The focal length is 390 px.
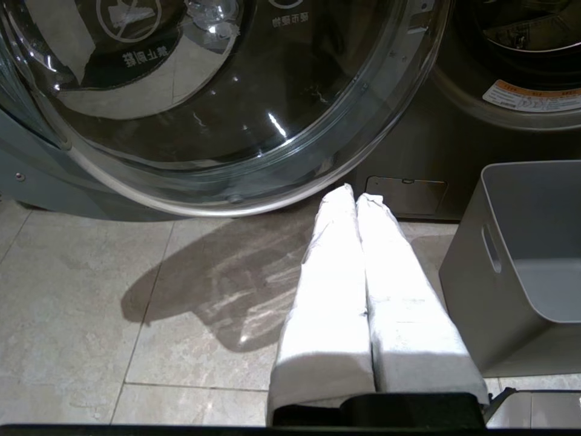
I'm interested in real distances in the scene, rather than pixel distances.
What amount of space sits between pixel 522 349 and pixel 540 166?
0.950 ft

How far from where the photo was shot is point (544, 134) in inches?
26.48

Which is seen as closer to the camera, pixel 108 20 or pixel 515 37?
pixel 108 20

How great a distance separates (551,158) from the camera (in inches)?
28.24

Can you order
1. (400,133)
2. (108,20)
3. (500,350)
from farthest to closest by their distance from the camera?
(400,133) → (500,350) → (108,20)

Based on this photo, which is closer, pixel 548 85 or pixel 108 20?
pixel 108 20

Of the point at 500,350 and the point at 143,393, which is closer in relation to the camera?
the point at 500,350

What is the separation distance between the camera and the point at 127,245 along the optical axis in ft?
2.98

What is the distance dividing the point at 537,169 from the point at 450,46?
241 mm

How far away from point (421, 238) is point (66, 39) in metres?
0.76

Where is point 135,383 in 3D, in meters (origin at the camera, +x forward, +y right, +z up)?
(0.735, -0.279, -0.301)

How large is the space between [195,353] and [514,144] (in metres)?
0.71

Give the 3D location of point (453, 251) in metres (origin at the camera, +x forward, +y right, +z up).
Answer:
(0.712, 0.304, -0.062)

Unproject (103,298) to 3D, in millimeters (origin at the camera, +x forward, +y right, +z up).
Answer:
(835, -379, -166)

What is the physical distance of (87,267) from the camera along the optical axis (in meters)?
0.88

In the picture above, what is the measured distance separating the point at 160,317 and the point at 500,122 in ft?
2.42

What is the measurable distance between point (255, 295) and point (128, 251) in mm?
306

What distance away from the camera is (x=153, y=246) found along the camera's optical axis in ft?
2.96

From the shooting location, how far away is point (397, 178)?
31.32 inches

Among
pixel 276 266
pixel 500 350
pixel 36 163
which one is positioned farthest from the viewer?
pixel 276 266

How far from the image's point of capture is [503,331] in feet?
1.77

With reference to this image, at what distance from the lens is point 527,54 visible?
685 millimetres

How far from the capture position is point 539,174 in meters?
0.62
